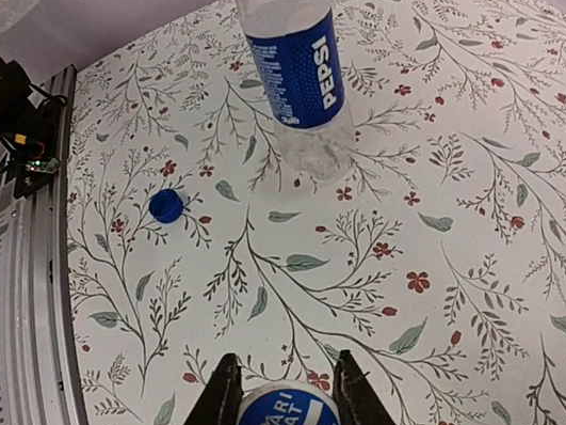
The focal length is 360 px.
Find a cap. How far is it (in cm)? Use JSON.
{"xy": [166, 205], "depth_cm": 31.2}
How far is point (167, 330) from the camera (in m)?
0.253
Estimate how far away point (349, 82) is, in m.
0.370
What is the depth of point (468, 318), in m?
0.209
